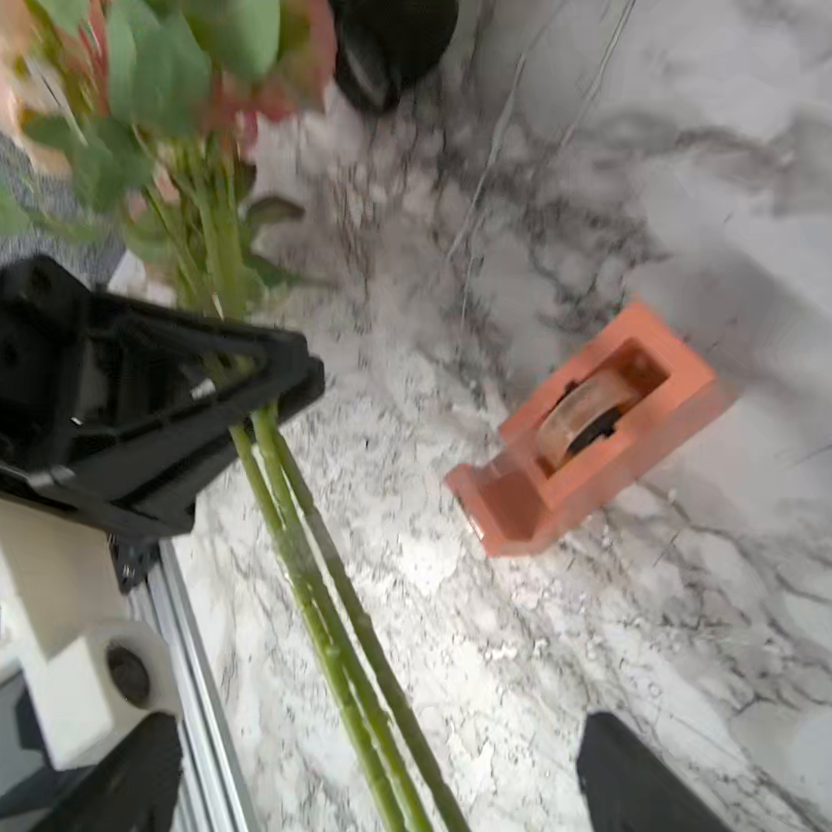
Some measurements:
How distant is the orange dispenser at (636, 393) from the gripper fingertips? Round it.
around 0.18 metres
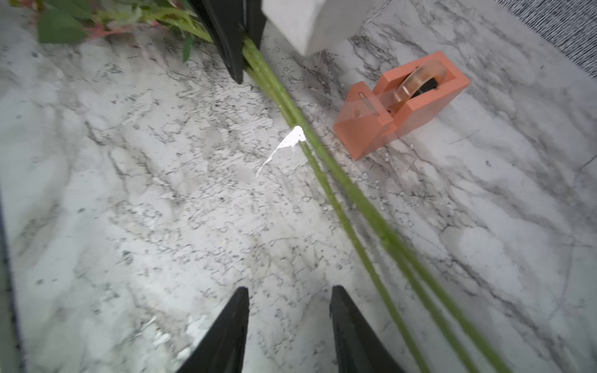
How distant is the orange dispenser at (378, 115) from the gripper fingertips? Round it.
around 0.15 metres
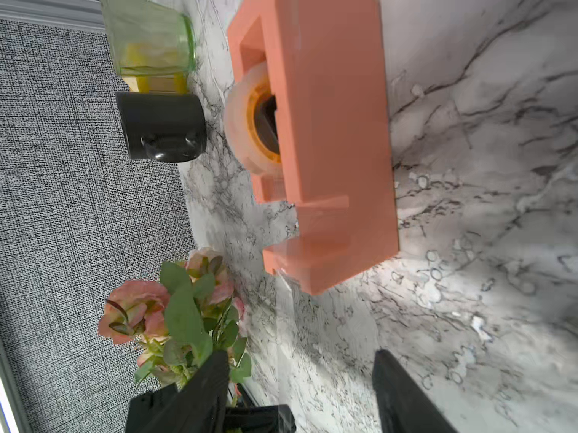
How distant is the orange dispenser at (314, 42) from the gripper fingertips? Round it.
around 0.12 metres
